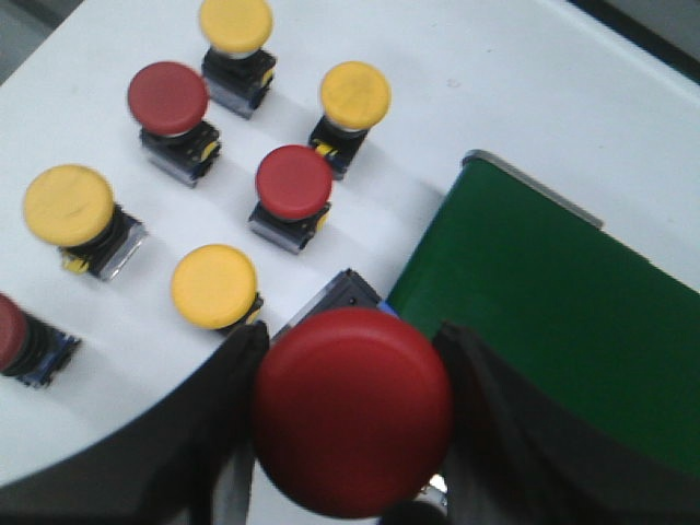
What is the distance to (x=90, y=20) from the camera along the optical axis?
1.147 feet

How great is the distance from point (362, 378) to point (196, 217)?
25.0cm

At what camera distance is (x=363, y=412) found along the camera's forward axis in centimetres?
10.0

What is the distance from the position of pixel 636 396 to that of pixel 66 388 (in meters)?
0.298

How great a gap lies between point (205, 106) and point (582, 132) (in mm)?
269

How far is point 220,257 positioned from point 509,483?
0.629 feet

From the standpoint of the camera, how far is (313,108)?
36.0 centimetres

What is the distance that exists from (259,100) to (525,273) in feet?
0.636

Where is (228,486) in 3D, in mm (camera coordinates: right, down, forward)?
(-21, 42, 92)

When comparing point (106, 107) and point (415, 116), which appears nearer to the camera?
point (106, 107)

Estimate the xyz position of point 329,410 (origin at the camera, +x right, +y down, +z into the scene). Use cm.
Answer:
(-0.4, 3.2, 10.0)

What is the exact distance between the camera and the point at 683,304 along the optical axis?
0.288 m

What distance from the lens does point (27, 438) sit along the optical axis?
28.4cm

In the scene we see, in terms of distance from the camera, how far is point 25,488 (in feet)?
0.203

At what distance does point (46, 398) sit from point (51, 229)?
0.107 metres

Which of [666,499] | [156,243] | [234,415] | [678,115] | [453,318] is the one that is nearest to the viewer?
[666,499]

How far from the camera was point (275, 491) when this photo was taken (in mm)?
297

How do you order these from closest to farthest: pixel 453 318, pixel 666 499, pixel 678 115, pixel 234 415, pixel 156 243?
1. pixel 666 499
2. pixel 234 415
3. pixel 453 318
4. pixel 156 243
5. pixel 678 115

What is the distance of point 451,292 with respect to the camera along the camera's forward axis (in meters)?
0.270

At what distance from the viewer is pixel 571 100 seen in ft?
1.297

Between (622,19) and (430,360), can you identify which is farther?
(622,19)

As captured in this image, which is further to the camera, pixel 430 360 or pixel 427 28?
pixel 427 28

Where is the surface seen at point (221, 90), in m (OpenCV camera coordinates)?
(-0.079, -0.091, 0.330)
